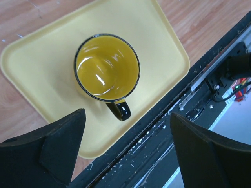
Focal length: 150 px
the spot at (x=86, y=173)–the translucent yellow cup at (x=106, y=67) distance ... 19 cm
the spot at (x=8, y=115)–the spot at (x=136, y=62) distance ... 20 cm
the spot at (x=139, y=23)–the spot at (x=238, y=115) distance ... 39 cm
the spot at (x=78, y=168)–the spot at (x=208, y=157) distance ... 24 cm
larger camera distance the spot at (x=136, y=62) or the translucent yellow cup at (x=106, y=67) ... the translucent yellow cup at (x=106, y=67)
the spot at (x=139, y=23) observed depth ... 31 cm
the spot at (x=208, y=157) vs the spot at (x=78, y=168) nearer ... the spot at (x=208, y=157)
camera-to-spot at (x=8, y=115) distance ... 22 cm
